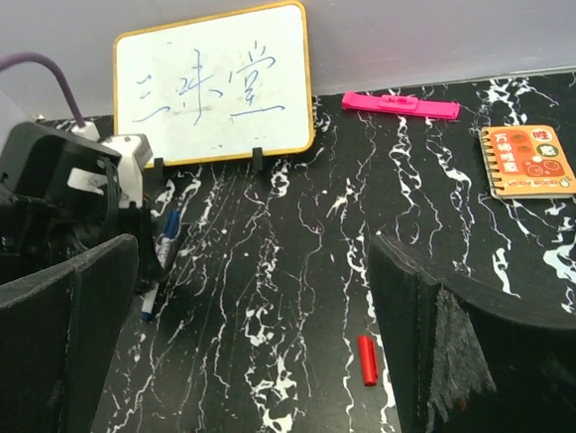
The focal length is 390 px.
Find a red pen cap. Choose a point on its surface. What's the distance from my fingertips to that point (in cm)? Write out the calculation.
Where the fingertips would meet: pixel (252, 242), depth ≈ 14.9 cm
Red pen cap: pixel (366, 344), depth ≈ 36.0 cm
Forward = object depth - fingertip depth = 36.0 - 14.9 = 21.1 cm
Right of the fingertips ≈ 9.4 cm
Down from the fingertips ≈ 11.8 cm
Straight-line distance = √(forward² + right² + down²) = √(21.1² + 9.4² + 11.8²) = 25.9 cm
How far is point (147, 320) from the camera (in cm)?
44.2
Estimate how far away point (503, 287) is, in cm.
37.0
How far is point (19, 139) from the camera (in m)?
0.257
